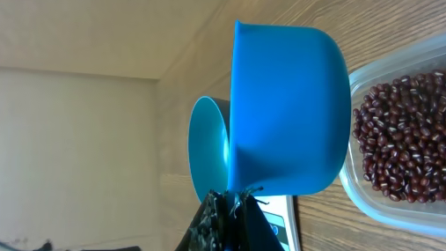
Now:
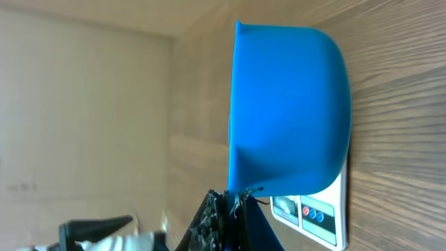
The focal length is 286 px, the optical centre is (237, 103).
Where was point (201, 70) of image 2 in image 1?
[179, 107]
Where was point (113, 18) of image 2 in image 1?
[94, 68]
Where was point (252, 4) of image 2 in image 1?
[211, 41]
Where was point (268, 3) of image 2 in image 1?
[222, 39]
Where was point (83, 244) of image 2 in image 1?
out of view
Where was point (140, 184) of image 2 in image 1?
[134, 227]
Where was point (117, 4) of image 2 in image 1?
[95, 55]
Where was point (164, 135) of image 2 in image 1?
[154, 175]
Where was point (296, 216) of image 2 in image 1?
hidden
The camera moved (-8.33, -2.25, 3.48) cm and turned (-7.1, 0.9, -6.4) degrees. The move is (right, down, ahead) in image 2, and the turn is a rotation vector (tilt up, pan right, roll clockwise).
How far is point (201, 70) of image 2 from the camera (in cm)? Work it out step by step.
In image 1: (179, 107)
Lens distortion: small
With the camera's turn undone = (179, 107) rotated by (7.1, -0.9, 6.4) degrees = (176, 65)
Disparity in x = 176 − 201 = -25 px
Pixels from centre = 176 − 237 = -61 px
Depth = (focal length × move right − pixels from centre × move ahead) / disparity = (286 × (-8.33) − (-61) × 3.48) / (-25) = (-2382.38 − (-212.28)) / (-25) = -2170.1 / (-25) = 86.8 cm
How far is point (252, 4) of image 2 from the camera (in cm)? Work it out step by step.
In image 1: (211, 41)
Lens distortion: small
With the camera's turn undone = (211, 41) rotated by (7.1, -0.9, 6.4) degrees = (215, 0)
Disparity in x = 215 − 252 = -37 px
Pixels from centre = 215 − 237 = -22 px
Depth = (focal length × move right − pixels from centre × move ahead) / disparity = (286 × (-8.33) − (-22) × 3.48) / (-37) = (-2382.38 − (-76.56)) / (-37) = -2305.82 / (-37) = 62.3 cm
